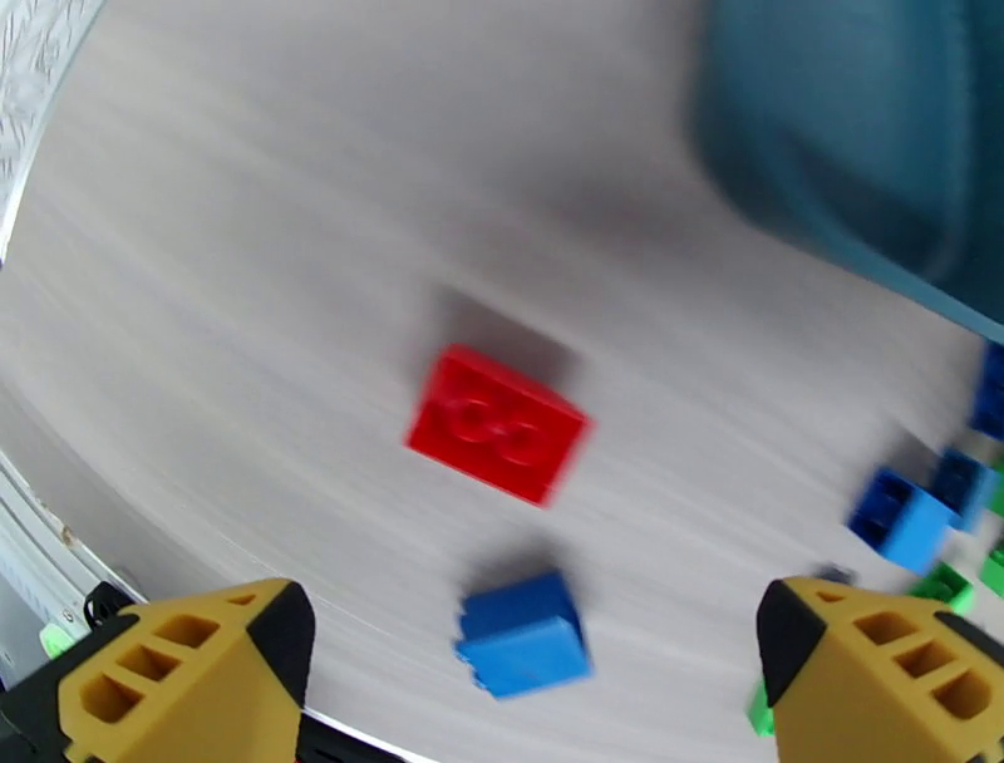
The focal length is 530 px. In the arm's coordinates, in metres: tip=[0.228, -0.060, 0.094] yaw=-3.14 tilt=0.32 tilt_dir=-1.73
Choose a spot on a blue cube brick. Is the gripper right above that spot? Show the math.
Blue cube brick: pixel (521, 634)
Spot straight below the gripper: (510, 495)
Gap right in the image: about 0.004 m
Gap up in the image: about -0.050 m
Image right, in the arm's axes = (cos(yaw), sin(yaw)) = (cos(-3.14), sin(-3.14)) = (-1.000, -0.002)
Image up, in the arm's axes = (-sin(yaw), cos(yaw)) = (0.002, -1.000)
Move = gap right * image right + gap up * image up = 0.004 * (-1.000, -0.002) + (-0.050) * (0.002, -1.000) = (-0.004, 0.050) m
New position = tip + move = (0.228, -0.060) + (-0.004, 0.050) = (0.224, -0.010) m
Length of the move = sqrt((-0.004)^2 + 0.050^2) = 0.050 m
Lined up (within 0.02 m)? 0.050 >= 0.02, so no
